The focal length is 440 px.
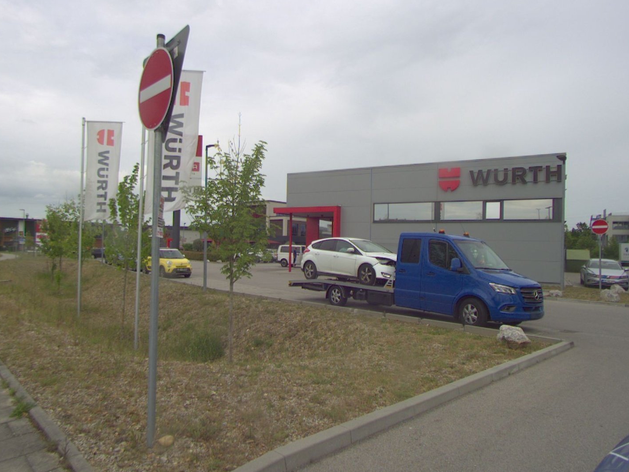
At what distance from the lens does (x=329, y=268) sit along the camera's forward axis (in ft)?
48.0

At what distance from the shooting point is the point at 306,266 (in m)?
15.4

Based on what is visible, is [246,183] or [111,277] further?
[111,277]

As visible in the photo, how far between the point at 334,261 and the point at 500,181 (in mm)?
14675

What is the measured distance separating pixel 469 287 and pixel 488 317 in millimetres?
756

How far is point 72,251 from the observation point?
1953cm

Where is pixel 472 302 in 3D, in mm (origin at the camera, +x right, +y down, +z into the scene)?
(3672, 1490, 10654)

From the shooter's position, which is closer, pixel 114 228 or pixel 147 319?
pixel 114 228

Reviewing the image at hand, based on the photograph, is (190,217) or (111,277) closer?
(190,217)

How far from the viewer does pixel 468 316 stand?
10.8m

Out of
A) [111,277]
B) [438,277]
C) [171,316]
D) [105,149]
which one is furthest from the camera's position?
[111,277]

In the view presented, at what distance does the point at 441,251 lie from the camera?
11.5 metres

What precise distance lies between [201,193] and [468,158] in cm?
2024

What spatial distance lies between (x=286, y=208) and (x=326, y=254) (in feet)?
52.1

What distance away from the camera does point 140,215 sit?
46.8 feet

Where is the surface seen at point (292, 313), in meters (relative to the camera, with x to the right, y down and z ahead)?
(-0.65, 2.16, 12.74)

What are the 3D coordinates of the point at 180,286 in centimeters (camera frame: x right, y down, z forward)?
(-605, 222, 1935)

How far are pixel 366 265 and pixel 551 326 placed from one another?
4885 mm

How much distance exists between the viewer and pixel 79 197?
16691 mm

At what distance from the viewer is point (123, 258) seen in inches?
584

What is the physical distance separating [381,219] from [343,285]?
1465 cm

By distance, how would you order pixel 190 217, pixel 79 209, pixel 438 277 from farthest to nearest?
pixel 79 209, pixel 438 277, pixel 190 217

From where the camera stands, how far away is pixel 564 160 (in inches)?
932
